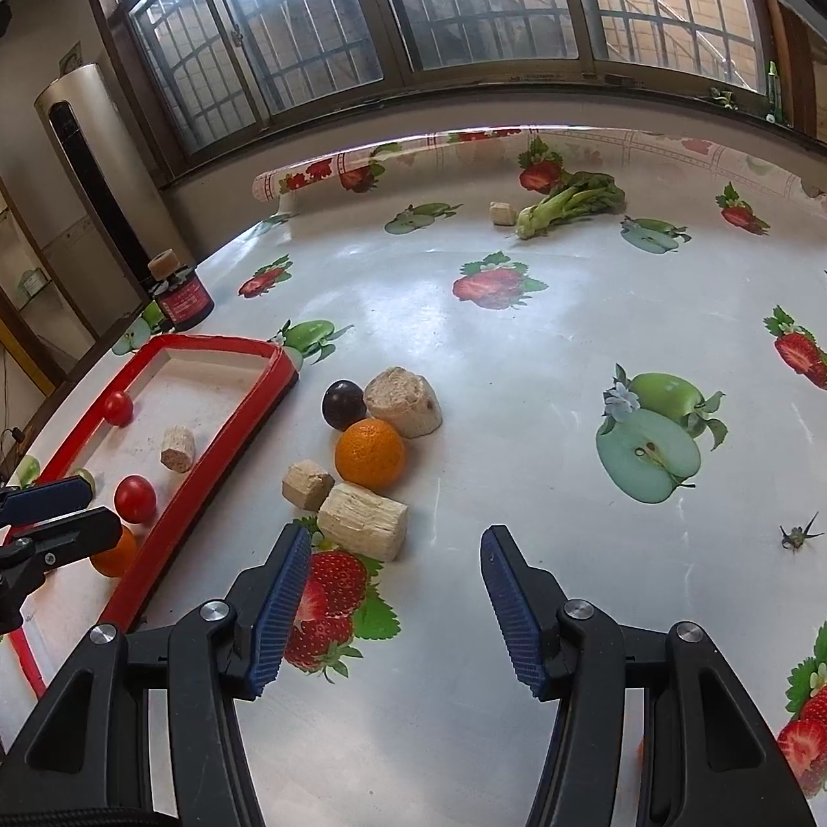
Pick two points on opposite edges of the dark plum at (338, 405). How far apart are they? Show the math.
Physical size ≈ 2.7 cm
Endpoints: (322, 416), (362, 392)
Apparent size = √((362 − 322)² + (416 − 392)²) = 47 px
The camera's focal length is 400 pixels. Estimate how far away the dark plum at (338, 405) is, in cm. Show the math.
Distance from the camera = focal length × physical size ÷ apparent size = 400 × 2.7 ÷ 47 = 23.0 cm
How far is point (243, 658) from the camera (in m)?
0.067
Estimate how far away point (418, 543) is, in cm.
18.2
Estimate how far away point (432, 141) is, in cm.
38.8
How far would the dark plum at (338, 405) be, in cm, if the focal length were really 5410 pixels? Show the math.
Distance from the camera = focal length × physical size ÷ apparent size = 5410 × 2.7 ÷ 47 = 310.8 cm
